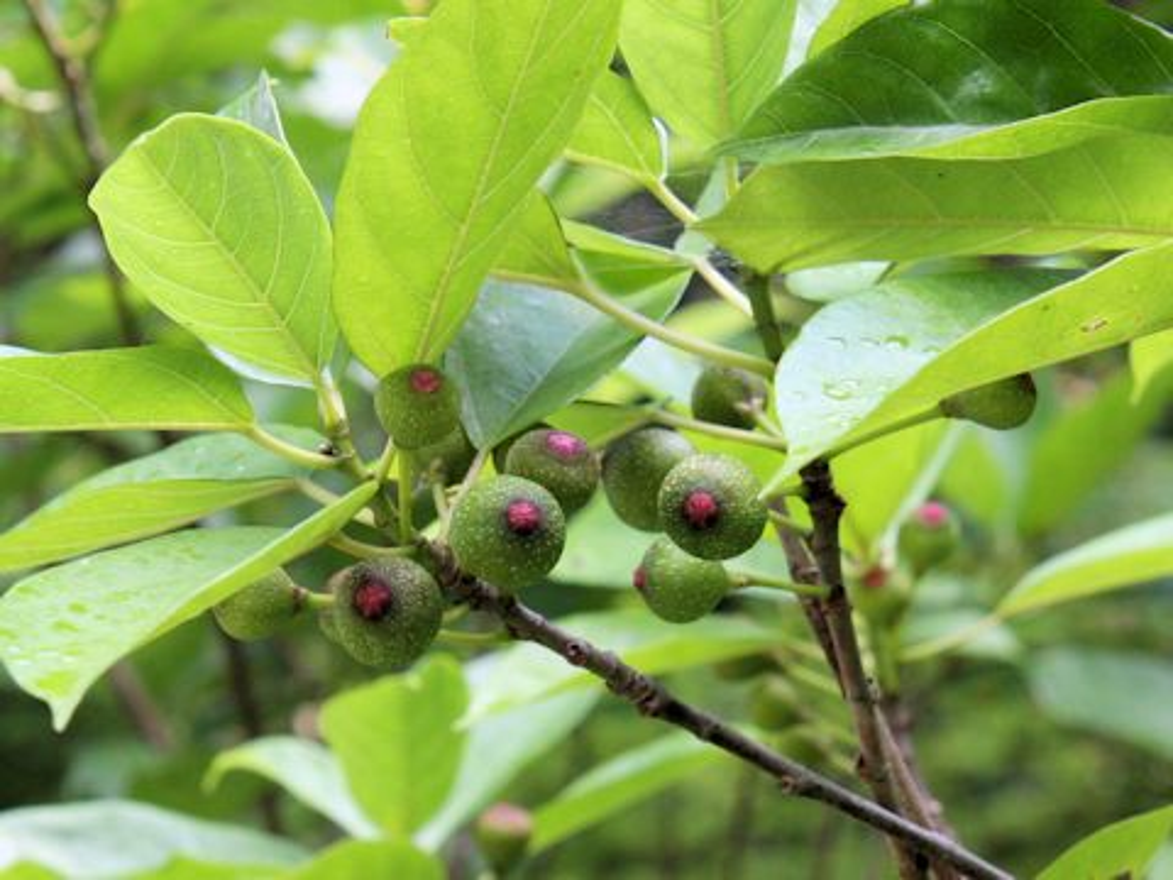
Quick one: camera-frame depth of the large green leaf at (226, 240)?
Around 36.9 cm.
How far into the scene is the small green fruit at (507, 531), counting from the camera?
Looks like 36.0 cm.
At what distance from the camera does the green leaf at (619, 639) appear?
I'd say 56.6 cm.
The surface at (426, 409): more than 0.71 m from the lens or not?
Nope.
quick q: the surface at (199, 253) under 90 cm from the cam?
Yep.
